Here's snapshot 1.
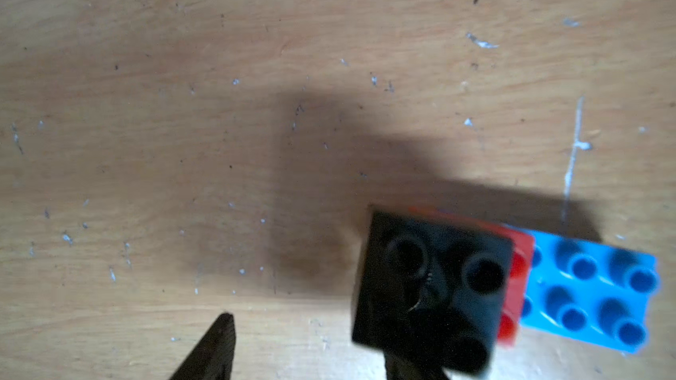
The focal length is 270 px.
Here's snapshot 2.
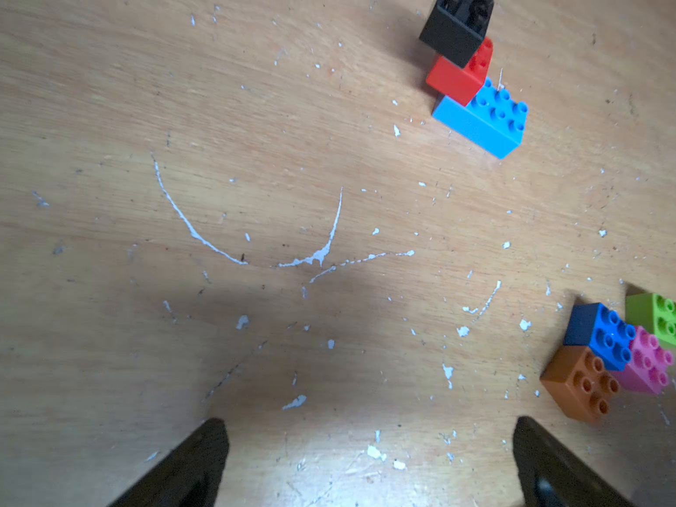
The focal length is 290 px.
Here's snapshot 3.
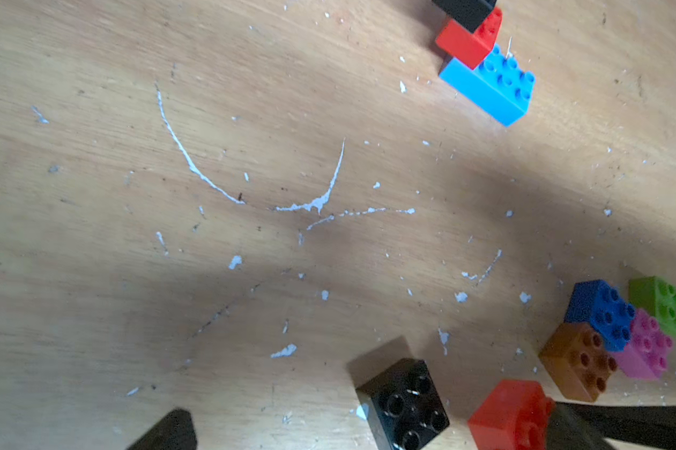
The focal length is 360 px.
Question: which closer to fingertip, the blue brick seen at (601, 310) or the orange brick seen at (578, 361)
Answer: orange brick

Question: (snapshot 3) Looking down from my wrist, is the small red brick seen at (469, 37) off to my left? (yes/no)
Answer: No.

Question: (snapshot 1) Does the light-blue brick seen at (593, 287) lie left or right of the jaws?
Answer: right

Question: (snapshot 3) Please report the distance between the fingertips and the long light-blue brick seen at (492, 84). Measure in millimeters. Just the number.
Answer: 223

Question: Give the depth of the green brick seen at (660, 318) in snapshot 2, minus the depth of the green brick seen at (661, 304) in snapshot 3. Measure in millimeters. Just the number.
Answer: -40

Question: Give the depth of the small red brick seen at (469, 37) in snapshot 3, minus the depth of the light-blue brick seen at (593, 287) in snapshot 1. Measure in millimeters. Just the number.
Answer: 134

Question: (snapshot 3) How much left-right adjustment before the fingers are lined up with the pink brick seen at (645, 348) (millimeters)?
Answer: right: 186

